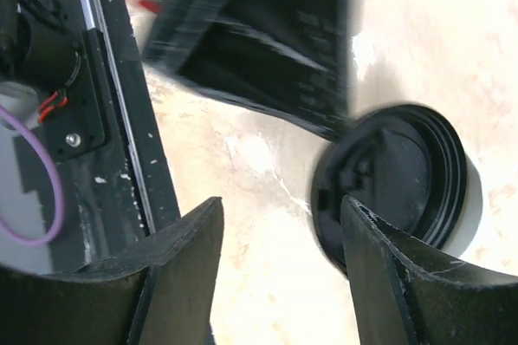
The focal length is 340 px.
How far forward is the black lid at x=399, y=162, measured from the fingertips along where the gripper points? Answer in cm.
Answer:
2.8 cm
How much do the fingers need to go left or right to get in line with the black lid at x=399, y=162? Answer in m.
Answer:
right 0.060 m
